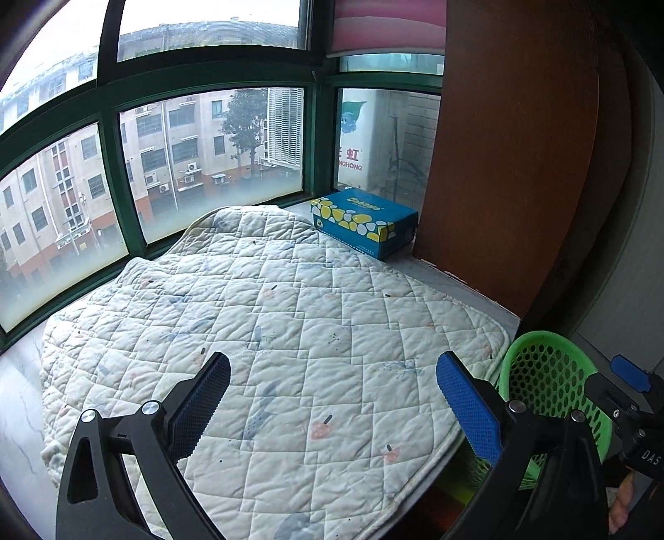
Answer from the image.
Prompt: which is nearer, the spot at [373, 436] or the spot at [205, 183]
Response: spot at [373, 436]

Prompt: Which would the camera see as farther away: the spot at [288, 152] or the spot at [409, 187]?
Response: spot at [409, 187]

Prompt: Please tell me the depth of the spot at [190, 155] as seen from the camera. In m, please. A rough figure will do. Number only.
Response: 0.54

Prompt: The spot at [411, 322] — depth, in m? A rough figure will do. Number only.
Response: 0.41

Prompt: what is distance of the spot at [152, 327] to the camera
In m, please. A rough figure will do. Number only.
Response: 0.38

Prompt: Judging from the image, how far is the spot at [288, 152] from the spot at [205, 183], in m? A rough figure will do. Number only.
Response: 0.29

